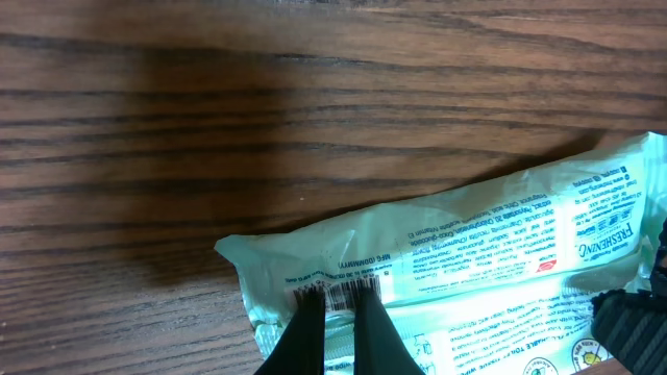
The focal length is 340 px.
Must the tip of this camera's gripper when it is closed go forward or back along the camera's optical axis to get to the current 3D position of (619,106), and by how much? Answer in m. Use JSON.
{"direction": "forward", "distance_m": 0.023}

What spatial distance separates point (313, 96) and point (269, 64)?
1.3 cm

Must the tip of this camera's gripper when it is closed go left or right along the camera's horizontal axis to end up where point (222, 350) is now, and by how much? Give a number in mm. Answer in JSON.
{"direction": "left", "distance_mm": 33}

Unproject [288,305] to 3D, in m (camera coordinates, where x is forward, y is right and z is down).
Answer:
(0.091, -0.013, 0.032)

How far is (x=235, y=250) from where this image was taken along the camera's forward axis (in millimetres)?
91

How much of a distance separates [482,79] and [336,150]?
0.048 meters

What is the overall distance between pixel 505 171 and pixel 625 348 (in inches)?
2.34

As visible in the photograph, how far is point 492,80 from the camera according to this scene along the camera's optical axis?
100mm

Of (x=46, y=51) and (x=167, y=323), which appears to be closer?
(x=46, y=51)

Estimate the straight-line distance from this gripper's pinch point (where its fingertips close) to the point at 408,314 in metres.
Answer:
0.023

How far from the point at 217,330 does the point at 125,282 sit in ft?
0.096

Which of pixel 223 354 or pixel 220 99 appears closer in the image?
pixel 220 99

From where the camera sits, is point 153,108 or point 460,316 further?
point 460,316

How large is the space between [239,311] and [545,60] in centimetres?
12.0

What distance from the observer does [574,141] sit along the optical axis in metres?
0.117

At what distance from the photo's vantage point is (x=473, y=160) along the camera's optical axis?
10.7cm

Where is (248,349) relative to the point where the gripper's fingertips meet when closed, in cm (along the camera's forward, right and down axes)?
(1.0, -2.6, 1.7)

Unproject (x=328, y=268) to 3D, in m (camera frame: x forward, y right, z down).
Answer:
(0.091, -0.002, 0.022)

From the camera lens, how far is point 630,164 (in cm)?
9.7

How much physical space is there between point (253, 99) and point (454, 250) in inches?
2.64

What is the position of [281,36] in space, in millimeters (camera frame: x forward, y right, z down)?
(80, -12, -36)

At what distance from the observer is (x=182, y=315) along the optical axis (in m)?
0.095

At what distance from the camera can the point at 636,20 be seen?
0.356ft

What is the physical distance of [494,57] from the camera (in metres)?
0.098

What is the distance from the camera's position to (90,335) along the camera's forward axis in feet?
0.292
